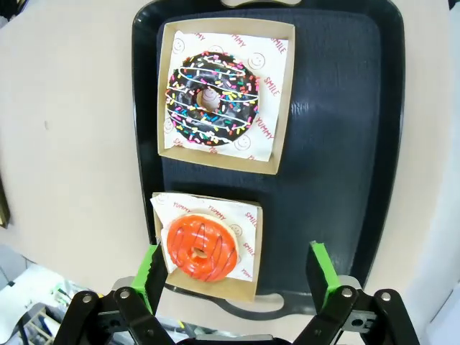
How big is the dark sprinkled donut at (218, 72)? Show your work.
Actual span ≈ 9.1 cm
Opposite edges: (212, 52), (212, 145)
Span in the image = 145 - 52 = 93 px
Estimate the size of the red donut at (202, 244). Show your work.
Actual span ≈ 8.8 cm
Opposite edges: (167, 238), (237, 256)
Span in the image = √((237 - 167)² + (256 - 238)²) = 72 px
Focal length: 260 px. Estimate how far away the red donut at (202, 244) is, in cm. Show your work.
Distance from the camera = focal length × actual span / span in the image = 260 × 8.8 / 72 = 31.8 cm
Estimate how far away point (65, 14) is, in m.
0.278
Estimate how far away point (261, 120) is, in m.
0.253
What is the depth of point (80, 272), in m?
0.465
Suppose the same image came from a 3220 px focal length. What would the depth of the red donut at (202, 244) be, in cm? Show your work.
Distance from the camera = focal length × actual span / span in the image = 3220 × 8.8 / 72 = 393.6 cm
